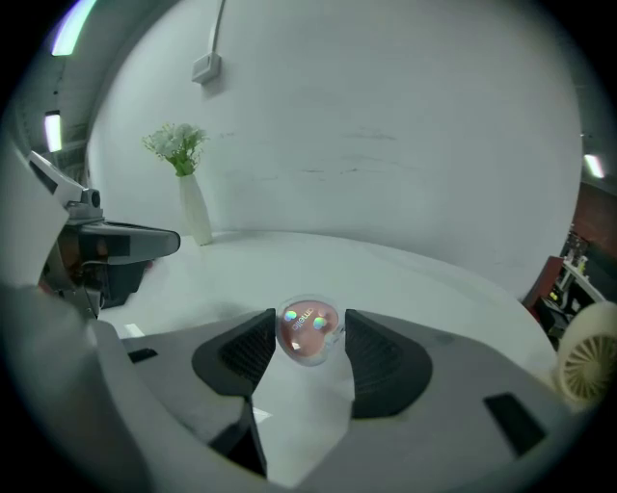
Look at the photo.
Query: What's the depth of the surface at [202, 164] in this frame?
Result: 16 inches
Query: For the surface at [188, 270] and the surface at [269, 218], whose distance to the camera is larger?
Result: the surface at [269, 218]
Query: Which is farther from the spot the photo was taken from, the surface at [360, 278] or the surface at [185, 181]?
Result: the surface at [185, 181]
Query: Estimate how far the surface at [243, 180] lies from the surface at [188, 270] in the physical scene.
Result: 12 inches
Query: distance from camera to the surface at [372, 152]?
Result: 12 inches
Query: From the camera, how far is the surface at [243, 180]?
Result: 16 inches
